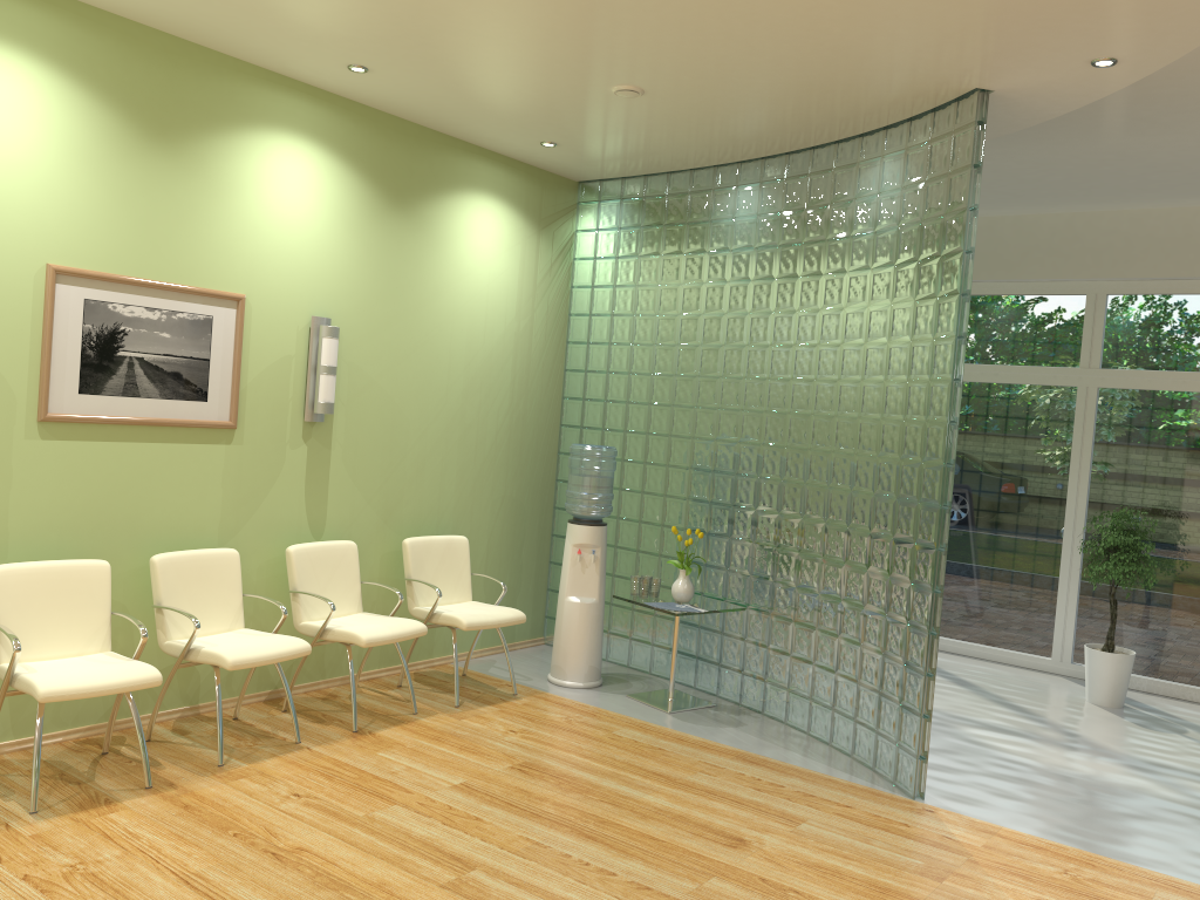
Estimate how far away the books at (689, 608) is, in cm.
609.3
